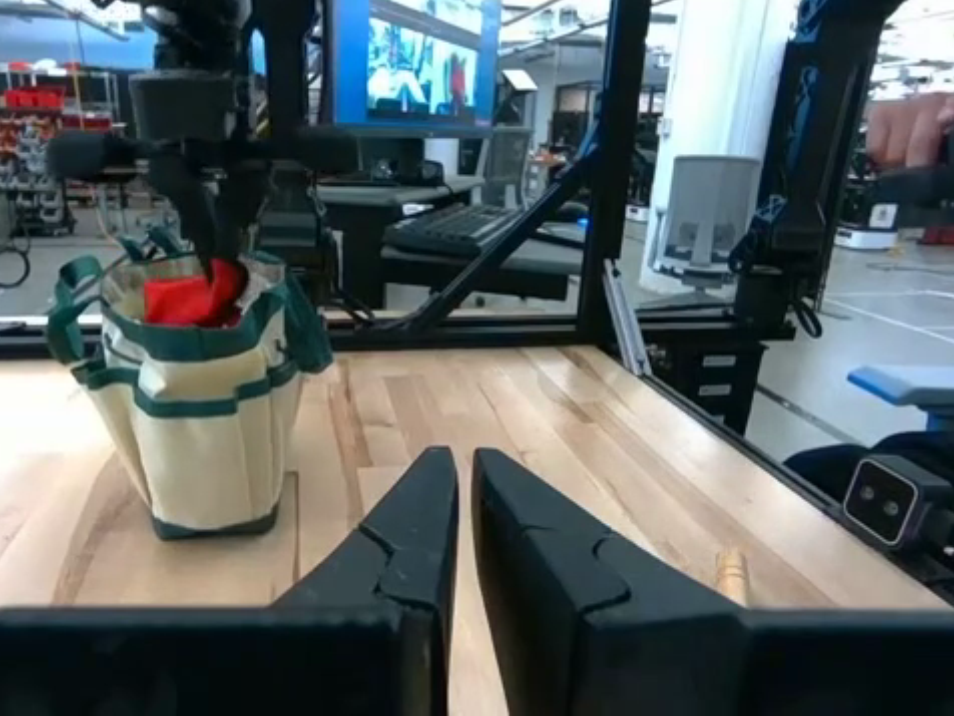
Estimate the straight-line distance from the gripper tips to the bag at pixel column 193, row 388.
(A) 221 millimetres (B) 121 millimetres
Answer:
A
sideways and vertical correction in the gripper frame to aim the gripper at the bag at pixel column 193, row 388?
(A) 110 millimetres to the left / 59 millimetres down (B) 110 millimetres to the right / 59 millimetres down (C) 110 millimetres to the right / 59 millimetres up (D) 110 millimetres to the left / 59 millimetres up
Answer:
A
